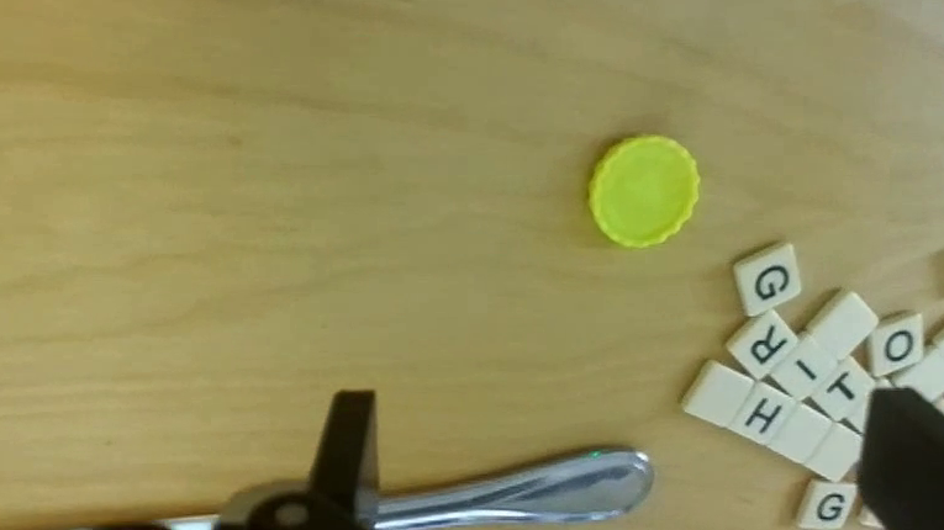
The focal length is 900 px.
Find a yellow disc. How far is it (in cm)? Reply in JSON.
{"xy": [648, 178], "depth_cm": 24.9}
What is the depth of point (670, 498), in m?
0.303
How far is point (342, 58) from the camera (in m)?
0.219
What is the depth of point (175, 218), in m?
0.224
